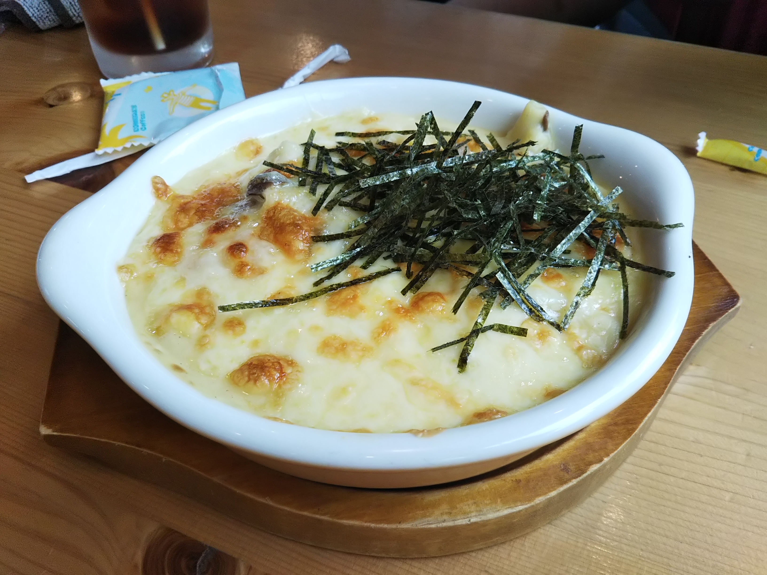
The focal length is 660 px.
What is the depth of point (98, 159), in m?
0.34
